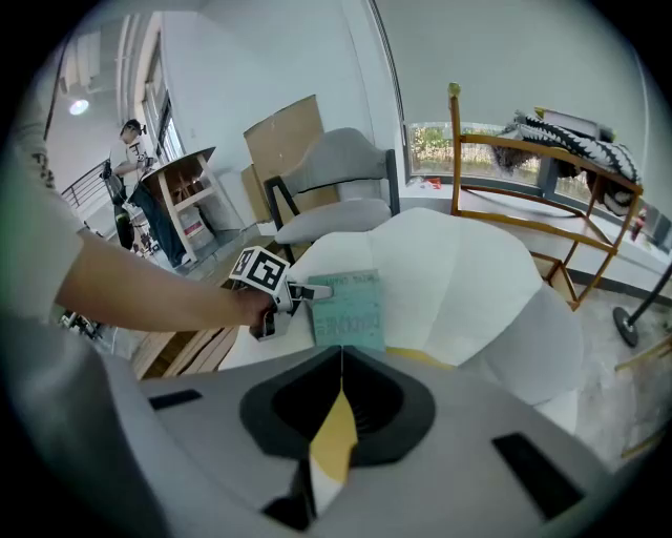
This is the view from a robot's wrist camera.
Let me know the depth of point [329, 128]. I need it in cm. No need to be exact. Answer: roughly 67 cm
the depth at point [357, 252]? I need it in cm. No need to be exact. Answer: roughly 43 cm
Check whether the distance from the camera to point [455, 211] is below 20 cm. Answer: nope
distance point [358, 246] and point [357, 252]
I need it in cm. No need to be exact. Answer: roughly 2 cm
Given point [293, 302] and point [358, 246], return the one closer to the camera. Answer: point [293, 302]
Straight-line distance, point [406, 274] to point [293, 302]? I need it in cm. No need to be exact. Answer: roughly 28 cm
